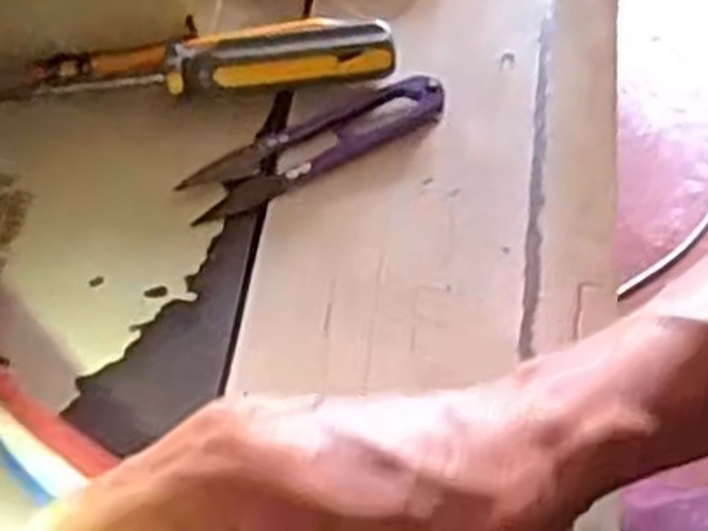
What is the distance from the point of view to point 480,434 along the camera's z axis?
25.3 cm

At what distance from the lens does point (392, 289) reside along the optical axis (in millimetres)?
354

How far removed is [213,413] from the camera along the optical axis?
255 millimetres

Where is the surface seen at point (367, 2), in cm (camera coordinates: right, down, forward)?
(0.6, -10.6, 43.1)

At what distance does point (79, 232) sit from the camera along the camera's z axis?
1.243 feet

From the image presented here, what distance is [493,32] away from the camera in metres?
0.422

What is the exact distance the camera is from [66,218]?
0.382 m

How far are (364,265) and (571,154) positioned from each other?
9.3 cm

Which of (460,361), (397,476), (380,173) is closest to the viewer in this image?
(397,476)

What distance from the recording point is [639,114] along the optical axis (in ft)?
4.561

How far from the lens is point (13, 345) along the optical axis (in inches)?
13.91

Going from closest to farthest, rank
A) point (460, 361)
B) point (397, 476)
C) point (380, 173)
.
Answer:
point (397, 476)
point (460, 361)
point (380, 173)

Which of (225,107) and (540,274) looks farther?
(225,107)

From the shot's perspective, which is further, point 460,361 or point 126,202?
point 126,202

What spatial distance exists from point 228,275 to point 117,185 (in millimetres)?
58

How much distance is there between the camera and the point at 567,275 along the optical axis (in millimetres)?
370

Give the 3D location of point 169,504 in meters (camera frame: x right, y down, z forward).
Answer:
(-0.038, 0.050, 0.227)

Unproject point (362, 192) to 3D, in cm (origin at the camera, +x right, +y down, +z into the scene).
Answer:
(0.3, -2.6, 37.7)

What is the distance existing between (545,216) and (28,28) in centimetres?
20.2

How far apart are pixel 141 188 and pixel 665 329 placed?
19.8 cm

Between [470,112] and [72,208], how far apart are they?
0.149m

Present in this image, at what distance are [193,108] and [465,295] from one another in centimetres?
12.7

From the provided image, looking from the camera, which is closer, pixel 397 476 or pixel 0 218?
pixel 397 476
